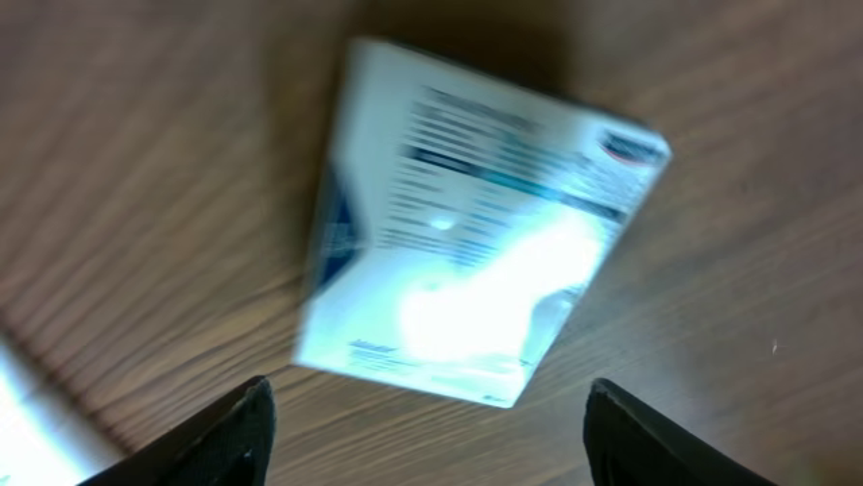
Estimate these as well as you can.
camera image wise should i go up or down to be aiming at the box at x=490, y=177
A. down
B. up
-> B. up
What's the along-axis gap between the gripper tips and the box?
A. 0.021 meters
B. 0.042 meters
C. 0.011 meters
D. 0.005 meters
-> B. 0.042 meters
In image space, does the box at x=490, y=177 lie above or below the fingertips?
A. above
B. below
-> A. above
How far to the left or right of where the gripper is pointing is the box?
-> Right by 0.017 meters.
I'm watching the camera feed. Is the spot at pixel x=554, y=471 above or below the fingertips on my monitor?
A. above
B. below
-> B. below
